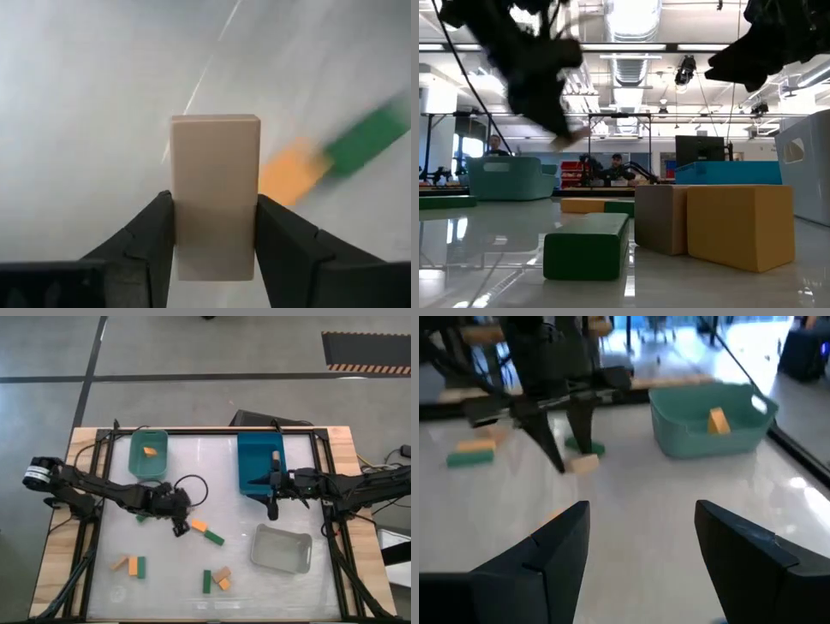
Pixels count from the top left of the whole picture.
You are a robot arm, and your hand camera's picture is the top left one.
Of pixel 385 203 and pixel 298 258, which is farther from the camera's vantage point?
pixel 385 203

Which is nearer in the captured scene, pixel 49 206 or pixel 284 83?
pixel 49 206

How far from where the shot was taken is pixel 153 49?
230mm

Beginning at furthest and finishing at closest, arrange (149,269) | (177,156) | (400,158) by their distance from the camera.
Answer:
(400,158), (177,156), (149,269)

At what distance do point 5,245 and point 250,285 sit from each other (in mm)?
169

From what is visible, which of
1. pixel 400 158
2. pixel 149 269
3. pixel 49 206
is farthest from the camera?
pixel 400 158

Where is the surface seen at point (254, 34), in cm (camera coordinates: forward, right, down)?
(24.1, 4.2, -10.2)

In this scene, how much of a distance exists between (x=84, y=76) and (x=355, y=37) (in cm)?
23.2

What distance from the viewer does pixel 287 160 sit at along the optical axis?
7.79 inches

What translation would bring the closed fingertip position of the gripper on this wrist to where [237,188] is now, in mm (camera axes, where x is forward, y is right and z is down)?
(-15, 8, -8)

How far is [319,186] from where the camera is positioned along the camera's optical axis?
20.8cm

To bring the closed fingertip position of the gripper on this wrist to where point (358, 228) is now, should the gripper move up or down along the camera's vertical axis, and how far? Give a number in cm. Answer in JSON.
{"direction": "down", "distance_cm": 3.3}

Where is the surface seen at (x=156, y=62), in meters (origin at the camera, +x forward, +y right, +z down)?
(0.227, -0.041, -0.075)

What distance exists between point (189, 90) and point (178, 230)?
5.80 inches

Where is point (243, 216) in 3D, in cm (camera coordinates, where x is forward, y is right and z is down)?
(9.6, 1.3, 2.1)

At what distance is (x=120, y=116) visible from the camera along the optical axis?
212 mm

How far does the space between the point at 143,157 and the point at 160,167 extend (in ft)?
0.048

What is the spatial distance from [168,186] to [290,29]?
0.560ft

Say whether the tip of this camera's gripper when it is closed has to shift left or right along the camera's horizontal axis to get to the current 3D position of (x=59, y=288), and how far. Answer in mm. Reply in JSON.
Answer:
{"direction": "left", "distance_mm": 22}

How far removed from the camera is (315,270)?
0.062 metres

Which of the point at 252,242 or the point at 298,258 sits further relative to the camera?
the point at 252,242

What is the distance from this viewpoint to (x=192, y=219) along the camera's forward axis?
97 millimetres

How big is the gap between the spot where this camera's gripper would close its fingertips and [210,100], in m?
0.128

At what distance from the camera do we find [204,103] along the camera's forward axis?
0.219 metres

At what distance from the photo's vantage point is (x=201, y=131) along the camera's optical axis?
93 millimetres

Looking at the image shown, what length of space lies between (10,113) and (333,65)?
0.264 m

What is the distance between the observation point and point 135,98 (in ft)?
0.711
